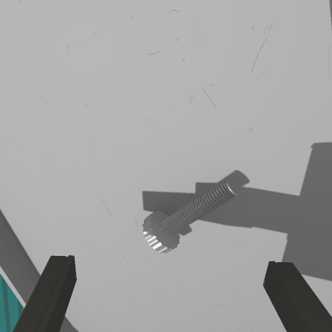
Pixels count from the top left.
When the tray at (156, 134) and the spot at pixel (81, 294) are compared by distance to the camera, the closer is the tray at (156, 134).
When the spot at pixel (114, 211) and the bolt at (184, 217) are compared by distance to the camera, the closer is the bolt at (184, 217).
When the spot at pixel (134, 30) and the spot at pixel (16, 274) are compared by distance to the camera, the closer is the spot at pixel (134, 30).
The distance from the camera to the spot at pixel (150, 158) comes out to 11.5 centimetres.
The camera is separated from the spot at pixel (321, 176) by 10.2 centimetres.
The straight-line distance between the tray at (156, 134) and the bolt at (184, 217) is 3.7 centimetres.
